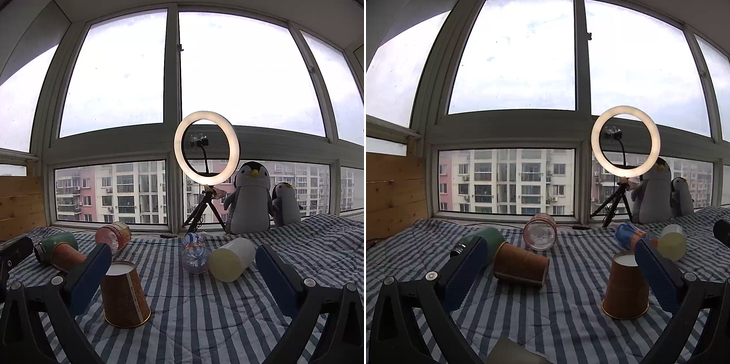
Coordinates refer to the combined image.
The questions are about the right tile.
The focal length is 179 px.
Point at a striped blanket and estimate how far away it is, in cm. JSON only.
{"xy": [575, 329], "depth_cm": 16.9}
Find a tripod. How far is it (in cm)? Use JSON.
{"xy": [617, 198], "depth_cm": 63.3}
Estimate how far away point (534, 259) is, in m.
0.275
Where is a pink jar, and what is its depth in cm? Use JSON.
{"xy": [539, 232], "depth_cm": 42.7}
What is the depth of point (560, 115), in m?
0.671
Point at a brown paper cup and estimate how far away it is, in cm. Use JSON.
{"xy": [624, 288], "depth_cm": 18.9}
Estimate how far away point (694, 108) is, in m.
0.800
